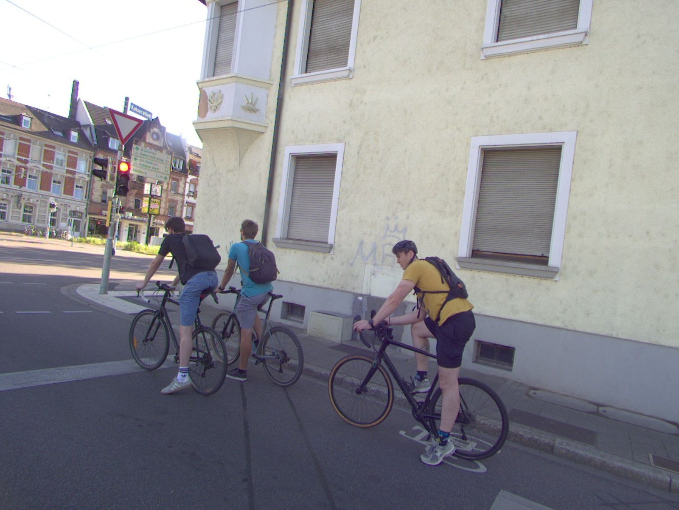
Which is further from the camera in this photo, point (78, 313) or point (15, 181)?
point (15, 181)

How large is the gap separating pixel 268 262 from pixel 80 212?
60178 mm

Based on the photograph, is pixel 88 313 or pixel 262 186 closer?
pixel 88 313

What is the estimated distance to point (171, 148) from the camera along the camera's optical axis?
6784 cm

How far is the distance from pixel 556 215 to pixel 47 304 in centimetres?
929

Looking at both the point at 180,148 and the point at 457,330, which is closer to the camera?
the point at 457,330

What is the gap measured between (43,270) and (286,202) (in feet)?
33.3

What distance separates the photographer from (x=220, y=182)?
10.1 metres

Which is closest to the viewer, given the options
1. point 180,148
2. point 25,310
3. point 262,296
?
point 262,296

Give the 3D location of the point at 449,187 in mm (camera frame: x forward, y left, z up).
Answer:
(6953, -1841, 1087)

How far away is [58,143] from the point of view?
52.3m

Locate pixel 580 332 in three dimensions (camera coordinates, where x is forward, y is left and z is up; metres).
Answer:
(5.70, -3.38, -1.04)

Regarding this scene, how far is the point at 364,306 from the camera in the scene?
759cm

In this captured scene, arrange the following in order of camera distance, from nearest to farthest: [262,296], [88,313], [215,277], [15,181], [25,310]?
[215,277] → [262,296] → [25,310] → [88,313] → [15,181]

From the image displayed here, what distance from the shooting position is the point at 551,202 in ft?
20.4

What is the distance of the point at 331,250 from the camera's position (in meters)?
8.12

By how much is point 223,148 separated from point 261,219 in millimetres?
1983

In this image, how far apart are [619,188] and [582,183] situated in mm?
466

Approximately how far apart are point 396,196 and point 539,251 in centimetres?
255

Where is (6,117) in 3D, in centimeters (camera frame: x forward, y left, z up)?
(4962, 3773, 1499)

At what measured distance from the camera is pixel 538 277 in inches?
237

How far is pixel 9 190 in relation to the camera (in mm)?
49182

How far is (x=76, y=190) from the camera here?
181ft
